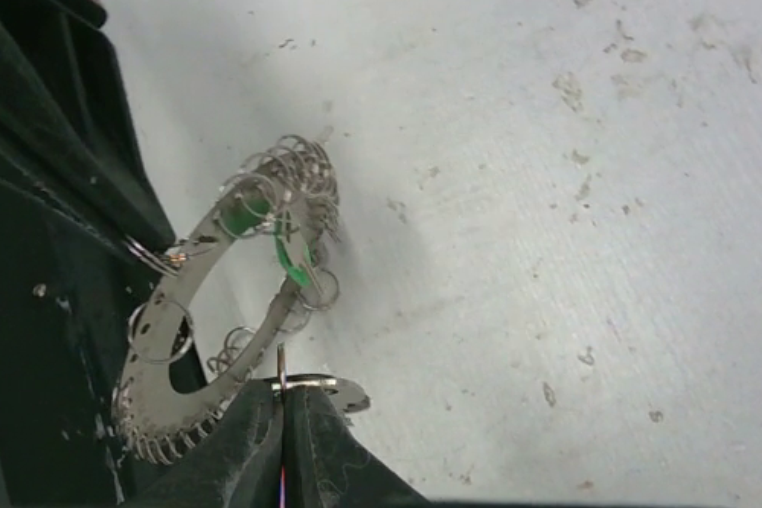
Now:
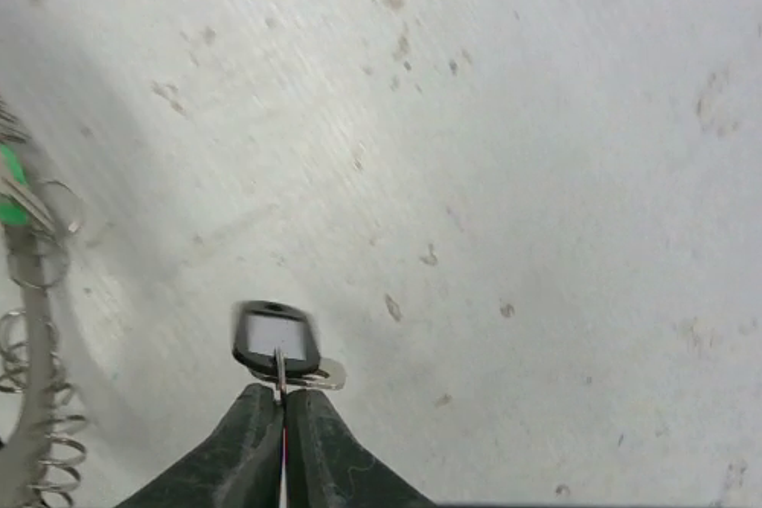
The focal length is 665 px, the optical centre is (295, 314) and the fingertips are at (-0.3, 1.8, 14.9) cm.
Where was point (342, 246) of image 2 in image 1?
[512, 336]
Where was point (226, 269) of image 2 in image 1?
[415, 339]
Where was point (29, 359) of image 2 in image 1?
[235, 360]
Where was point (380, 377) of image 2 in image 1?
[528, 452]
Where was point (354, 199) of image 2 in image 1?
[528, 301]
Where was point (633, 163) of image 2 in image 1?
out of view
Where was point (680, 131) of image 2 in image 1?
out of view
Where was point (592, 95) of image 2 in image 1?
[755, 242]
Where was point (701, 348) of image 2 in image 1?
out of view
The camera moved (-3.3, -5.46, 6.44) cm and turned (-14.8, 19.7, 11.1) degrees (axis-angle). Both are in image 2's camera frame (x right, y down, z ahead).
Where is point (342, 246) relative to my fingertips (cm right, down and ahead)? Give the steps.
Match in image 1: (512, 336)
Lens distortion: small
Without the rotation = (512, 336) rotated by (14.8, -19.7, -11.1) degrees = (263, 144)
Parallax in y = 144 − 246 = -102 px
Pixels from centre = 144 − 314 = -170 px
Depth = (focal length × move down − pixels from centre × move ahead) / parallax = (665 × (-5.46) − (-170) × 6.44) / (-102) = (-3630.9 − (-1094.8)) / (-102) = -2536.1 / (-102) = 24.9 cm
Right of the camera = (x − centre x) × depth / focal length = (342 − 295) × 24.9 / 665 = 1.8 cm
Down from the camera = (y − centre y) × depth / focal length = (246 − 314) × 24.9 / 665 = -2.5 cm
From the fingertips = (right, down, depth) − fingertips = (1.8, -2.5, 24.9) − (-0.3, 1.8, 14.9) = (2.1, -4.3, 10.0) cm
Between the fingers? no
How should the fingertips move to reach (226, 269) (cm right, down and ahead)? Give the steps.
Match in image 1: (415, 339)
Lens distortion: small
Without the rotation = (415, 339) rotated by (14.8, -19.7, -11.1) degrees = (170, 163)
Parallax in y = 163 − 269 = -106 px
Pixels from centre = 163 − 314 = -151 px
Depth = (focal length × move down − pixels from centre × move ahead) / parallax = (665 × (-5.46) − (-151) × 6.44) / (-106) = (-3630.9 − (-972.44)) / (-106) = -2658.46 / (-106) = 25.1 cm
Right of the camera = (x − centre x) × depth / focal length = (226 − 295) × 25.1 / 665 = -2.6 cm
Down from the camera = (y − centre y) × depth / focal length = (269 − 314) × 25.1 / 665 = -1.7 cm
From the fingertips = (right, down, depth) − fingertips = (-2.6, -1.7, 25.1) − (-0.3, 1.8, 14.9) = (-2.3, -3.5, 10.2) cm
Between the fingers? no
